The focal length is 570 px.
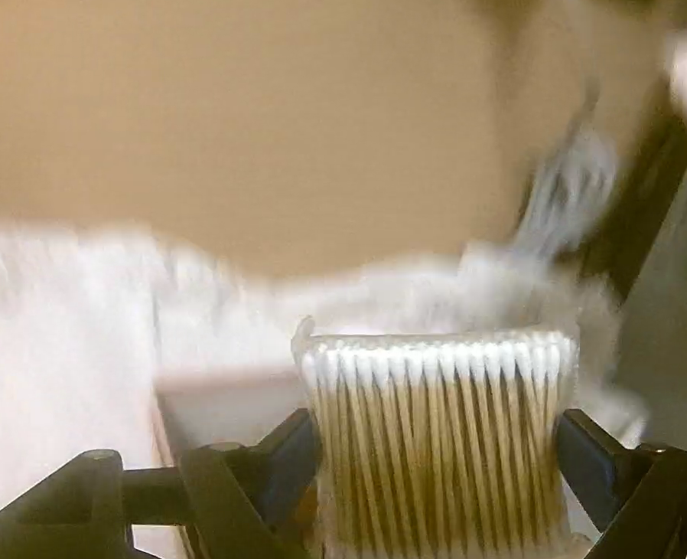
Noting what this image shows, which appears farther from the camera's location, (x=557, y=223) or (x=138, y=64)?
(x=557, y=223)

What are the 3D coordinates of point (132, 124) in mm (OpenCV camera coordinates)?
(-110, -78, 271)

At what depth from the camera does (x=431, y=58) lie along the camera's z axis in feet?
0.943

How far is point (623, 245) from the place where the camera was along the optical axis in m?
0.368

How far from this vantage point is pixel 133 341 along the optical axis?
276 mm

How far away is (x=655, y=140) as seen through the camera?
0.337m

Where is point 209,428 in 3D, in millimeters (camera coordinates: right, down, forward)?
(-71, 75, 282)

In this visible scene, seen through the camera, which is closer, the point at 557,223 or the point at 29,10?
the point at 29,10

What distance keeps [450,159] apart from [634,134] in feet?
0.431

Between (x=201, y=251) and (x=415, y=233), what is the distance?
0.126 meters

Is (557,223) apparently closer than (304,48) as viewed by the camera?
No

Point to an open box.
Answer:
(219, 401)

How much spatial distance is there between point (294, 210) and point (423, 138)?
83 millimetres

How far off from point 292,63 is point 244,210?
0.083 m

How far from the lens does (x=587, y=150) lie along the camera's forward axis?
32.8 cm

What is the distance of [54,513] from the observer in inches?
3.12

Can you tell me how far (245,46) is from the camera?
264 millimetres

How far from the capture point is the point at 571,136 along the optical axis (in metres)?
0.325
